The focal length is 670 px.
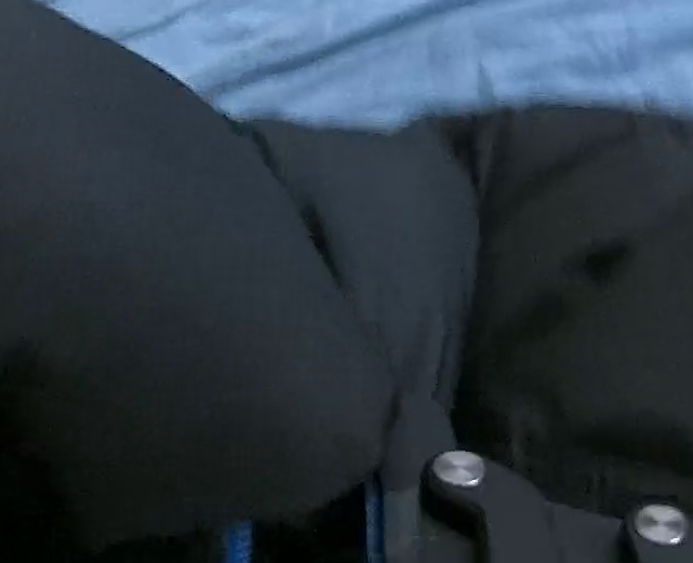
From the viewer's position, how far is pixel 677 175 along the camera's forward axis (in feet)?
0.55

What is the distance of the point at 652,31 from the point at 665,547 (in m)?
0.30

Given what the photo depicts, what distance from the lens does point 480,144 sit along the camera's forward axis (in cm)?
20.1

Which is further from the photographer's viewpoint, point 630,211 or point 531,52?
point 531,52

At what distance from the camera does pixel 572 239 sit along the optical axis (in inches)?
6.70

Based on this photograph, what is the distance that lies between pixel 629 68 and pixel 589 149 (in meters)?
0.14

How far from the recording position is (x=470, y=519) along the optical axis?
0.268 feet

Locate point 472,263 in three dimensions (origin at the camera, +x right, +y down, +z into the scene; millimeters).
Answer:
(34, -4, 175)

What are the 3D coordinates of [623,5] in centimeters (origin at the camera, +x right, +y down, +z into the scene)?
(15.2, -14.2, 31.2)

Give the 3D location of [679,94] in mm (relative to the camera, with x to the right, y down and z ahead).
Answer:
(157, -81, 273)

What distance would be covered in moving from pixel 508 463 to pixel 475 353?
0.03m

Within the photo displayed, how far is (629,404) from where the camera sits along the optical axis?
13.9 cm

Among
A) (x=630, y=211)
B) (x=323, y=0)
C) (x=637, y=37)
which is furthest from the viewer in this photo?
(x=323, y=0)

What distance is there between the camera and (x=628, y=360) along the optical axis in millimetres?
145

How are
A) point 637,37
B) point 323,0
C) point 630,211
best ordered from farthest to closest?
point 323,0 → point 637,37 → point 630,211

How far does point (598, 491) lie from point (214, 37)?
418mm

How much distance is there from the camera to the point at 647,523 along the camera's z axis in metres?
0.08

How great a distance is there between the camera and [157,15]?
1.666 feet

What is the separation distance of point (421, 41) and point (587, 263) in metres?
0.23

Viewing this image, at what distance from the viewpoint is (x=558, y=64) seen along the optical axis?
30.9 cm

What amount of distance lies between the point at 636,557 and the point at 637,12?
0.31 m

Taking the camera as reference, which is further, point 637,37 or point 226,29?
point 226,29
